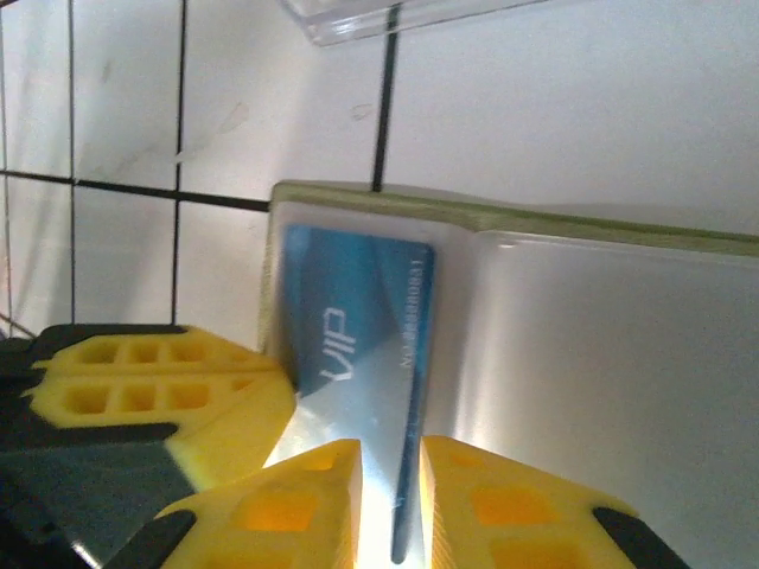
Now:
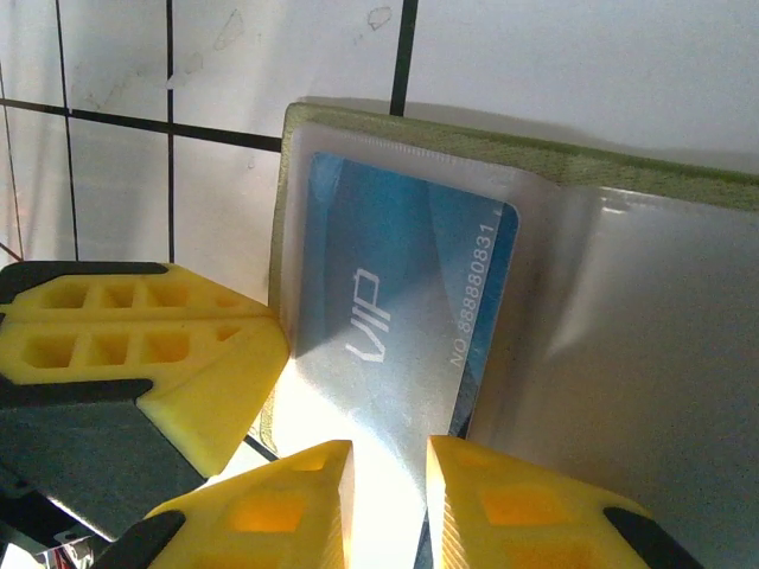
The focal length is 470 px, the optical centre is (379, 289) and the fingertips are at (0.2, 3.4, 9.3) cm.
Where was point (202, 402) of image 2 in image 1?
[220, 442]
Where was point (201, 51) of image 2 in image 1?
[208, 133]
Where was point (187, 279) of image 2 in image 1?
[204, 338]
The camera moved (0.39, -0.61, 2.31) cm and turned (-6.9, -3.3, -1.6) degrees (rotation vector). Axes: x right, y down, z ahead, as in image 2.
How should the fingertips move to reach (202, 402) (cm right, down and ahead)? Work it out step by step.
In image 1: (220, 442)
Lens distortion: small
Corrected for the turn = (220, 442) rotated by (6.9, 3.3, 1.6) degrees = (251, 376)
Shift in x = 251 - 202 = 49 px
Pixels from centre = 251 - 379 = -128 px
Depth = (focal length * move right - pixels from centre * move ahead) / shift = (470 * 0.39 - (-128) * 2.31) / 49 = (183.3 - (-295.68)) / 49 = 478.98 / 49 = 9.8 cm
Right of the camera = (x - centre x) * depth / focal length = (202 - 379) * 9.8 / 470 = -3.7 cm
Down from the camera = (y - centre y) * depth / focal length = (402 - 289) * 9.8 / 470 = 2.4 cm
Offset = (right, down, depth) - fingertips = (-3.7, 2.4, 9.8) - (0.2, 3.4, 9.3) = (-3.9, -1.0, 0.5) cm
Between the fingers? maybe
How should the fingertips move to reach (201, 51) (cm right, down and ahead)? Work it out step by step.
In image 1: (208, 133)
Lens distortion: small
Corrected for the turn = (208, 133) rotated by (6.9, 3.3, 1.6) degrees = (236, 66)
Shift in x = 236 - 201 = 35 px
Pixels from centre = 236 - 379 = -143 px
Depth = (focal length * move right - pixels from centre * move ahead) / shift = (470 * 0.39 - (-143) * 2.31) / 35 = (183.3 - (-330.33)) / 35 = 513.63 / 35 = 14.7 cm
Right of the camera = (x - centre x) * depth / focal length = (201 - 379) * 14.7 / 470 = -5.6 cm
Down from the camera = (y - centre y) * depth / focal length = (51 - 289) * 14.7 / 470 = -7.4 cm
Offset = (right, down, depth) - fingertips = (-5.6, -7.4, 14.7) - (0.2, 3.4, 9.3) = (-5.8, -10.8, 5.4) cm
Between the fingers? no
